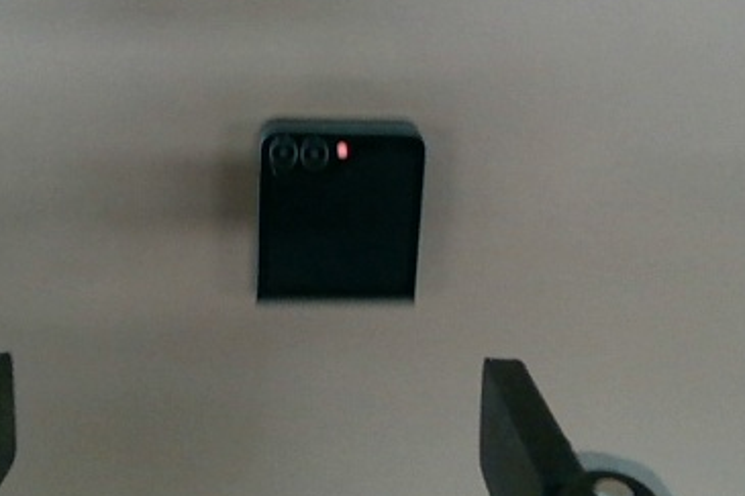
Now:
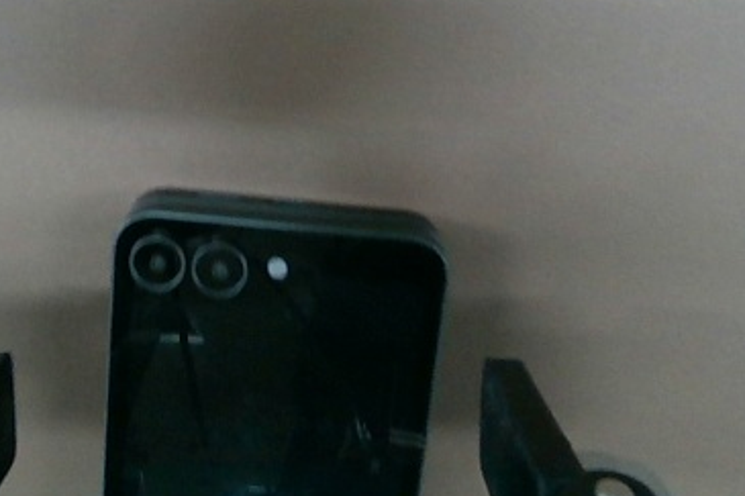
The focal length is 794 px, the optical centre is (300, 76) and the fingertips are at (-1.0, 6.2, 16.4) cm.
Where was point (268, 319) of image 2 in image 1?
[337, 174]
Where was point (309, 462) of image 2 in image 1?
[362, 242]
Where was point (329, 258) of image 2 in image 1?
[364, 142]
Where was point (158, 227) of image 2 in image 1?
[284, 136]
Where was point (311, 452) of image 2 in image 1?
[363, 237]
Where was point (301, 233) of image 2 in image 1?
[351, 134]
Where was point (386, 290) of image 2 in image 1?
[394, 156]
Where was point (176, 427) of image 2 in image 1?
[293, 230]
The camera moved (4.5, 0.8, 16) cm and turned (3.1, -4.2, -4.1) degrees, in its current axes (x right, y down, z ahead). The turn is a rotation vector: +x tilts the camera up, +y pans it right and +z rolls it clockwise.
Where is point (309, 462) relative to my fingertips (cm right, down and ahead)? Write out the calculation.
Match in image 1: (362, 242)
Lens distortion: small
With the camera's turn undone = (362, 242) rotated by (-3.1, 4.2, 4.1) degrees = (408, 295)
Parallax in y = 295 - 462 = -167 px
Pixels from centre = 295 - 76 = 219 px
Depth = (focal length · move down - pixels from centre · move ahead) / parallax = (794 · 0.8 - 219 · 16) / (-167) = (635.2 - 3504) / (-167) = -2868.8 / (-167) = 17.2 cm
Right of the camera = (x - centre x) · depth / focal length = (309 - 300) · 17.2 / 794 = 0.2 cm
Down from the camera = (y - centre y) · depth / focal length = (462 - 76) · 17.2 / 794 = 8.4 cm
From the fingertips = (right, down, depth) - fingertips = (0.2, 8.4, 17.2) - (-1.0, 6.2, 16.4) = (1.2, 2.2, 0.8) cm
Between the fingers? no
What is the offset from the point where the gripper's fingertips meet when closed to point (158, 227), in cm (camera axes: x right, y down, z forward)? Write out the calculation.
Match in image 1: (284, 136)
Lens distortion: small
With the camera's turn undone = (284, 136) rotated by (-3.1, 4.2, 4.1) degrees = (336, 180)
Parallax in x = 336 - 158 = 178 px
Pixels from centre = 336 - 300 = 36 px
Depth = (focal length · move right - pixels from centre · move ahead) / parallax = (794 · 4.5 - 36 · 16) / 178 = (3573 - 576) / 178 = 2997 / 178 = 16.8 cm
Right of the camera = (x - centre x) · depth / focal length = (158 - 300) · 16.8 / 794 = -3.0 cm
Down from the camera = (y - centre y) · depth / focal length = (227 - 76) · 16.8 / 794 = 3.2 cm
From the fingertips = (right, down, depth) - fingertips = (-3.0, 3.2, 16.8) - (-1.0, 6.2, 16.4) = (-2.0, -3.0, 0.4) cm
Between the fingers? no
